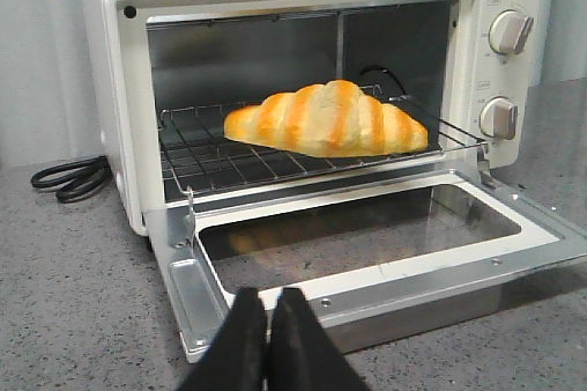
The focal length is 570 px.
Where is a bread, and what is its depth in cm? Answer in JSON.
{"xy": [331, 119], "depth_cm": 40.8}
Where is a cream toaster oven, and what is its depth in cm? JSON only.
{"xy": [400, 246], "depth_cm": 44.0}
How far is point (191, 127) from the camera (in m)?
0.61
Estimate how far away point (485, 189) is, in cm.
45.6
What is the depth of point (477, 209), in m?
0.45
